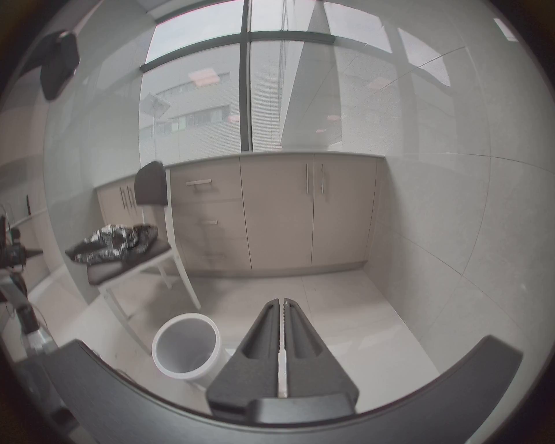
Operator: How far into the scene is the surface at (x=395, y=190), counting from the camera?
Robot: 25.2 in
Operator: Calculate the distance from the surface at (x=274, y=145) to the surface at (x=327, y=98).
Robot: 24.6 in
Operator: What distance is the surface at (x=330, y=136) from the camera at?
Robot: 44.4 in
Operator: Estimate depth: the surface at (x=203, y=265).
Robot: 35.6 in
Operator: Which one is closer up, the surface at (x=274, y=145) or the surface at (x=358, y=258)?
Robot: the surface at (x=358, y=258)
